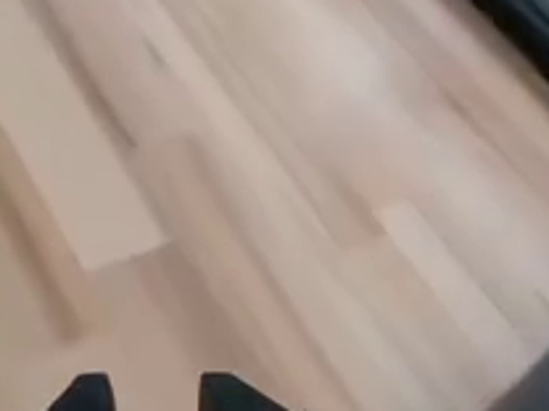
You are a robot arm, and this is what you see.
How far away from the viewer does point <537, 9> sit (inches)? 20.3 in.
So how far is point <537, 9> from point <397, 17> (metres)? 0.077 m.
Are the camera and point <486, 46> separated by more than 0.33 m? Yes.
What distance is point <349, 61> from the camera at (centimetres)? 46.4 cm.
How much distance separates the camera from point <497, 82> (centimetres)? 49.3 cm.
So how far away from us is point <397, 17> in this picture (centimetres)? 50.0 cm.
